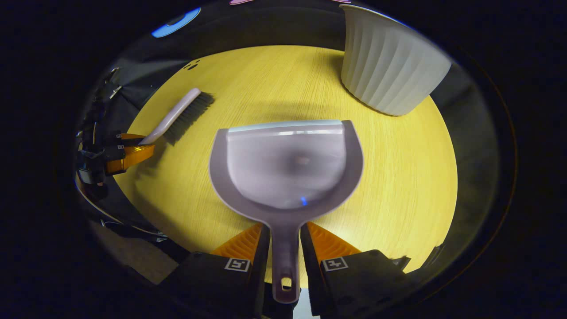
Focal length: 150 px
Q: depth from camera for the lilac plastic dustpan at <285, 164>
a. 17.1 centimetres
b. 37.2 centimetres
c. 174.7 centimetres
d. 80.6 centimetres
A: a
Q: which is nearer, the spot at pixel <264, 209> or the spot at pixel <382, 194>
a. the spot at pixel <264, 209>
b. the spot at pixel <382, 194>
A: a
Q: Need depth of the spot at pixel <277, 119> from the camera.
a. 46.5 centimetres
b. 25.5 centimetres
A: b
